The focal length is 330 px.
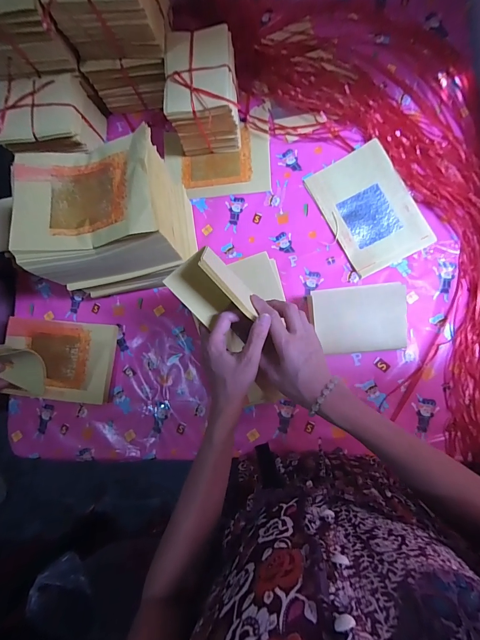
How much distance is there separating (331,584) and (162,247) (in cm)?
45.1

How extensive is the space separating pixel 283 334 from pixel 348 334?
219 mm

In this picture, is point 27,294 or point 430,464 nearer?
point 430,464

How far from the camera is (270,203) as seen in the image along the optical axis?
2.223 ft

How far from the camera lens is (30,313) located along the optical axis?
0.704 m

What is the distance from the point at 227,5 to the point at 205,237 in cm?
50.3

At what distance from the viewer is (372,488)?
13.78 inches

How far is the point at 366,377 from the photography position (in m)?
0.608

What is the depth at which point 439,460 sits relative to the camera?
1.153ft

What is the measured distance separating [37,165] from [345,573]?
2.086ft

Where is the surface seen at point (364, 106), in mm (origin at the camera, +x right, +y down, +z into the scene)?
(251, -432, 658)

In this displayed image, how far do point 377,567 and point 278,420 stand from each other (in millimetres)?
382

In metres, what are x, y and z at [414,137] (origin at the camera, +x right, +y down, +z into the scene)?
(0.342, -0.358, 0.637)

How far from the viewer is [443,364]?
0.597 meters

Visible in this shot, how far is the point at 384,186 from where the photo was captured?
2.116ft

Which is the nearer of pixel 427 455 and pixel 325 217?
pixel 427 455

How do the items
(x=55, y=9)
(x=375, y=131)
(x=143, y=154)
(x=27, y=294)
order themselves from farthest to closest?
1. (x=27, y=294)
2. (x=375, y=131)
3. (x=55, y=9)
4. (x=143, y=154)

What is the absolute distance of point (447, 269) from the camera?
613 millimetres

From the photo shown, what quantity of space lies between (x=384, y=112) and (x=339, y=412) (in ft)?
2.022

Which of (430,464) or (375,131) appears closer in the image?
(430,464)

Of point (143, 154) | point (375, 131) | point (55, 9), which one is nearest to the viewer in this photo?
point (143, 154)

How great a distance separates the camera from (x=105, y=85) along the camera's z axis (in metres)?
0.666

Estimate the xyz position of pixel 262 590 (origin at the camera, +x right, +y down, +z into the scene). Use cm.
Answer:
(1.5, 18.3, 21.9)
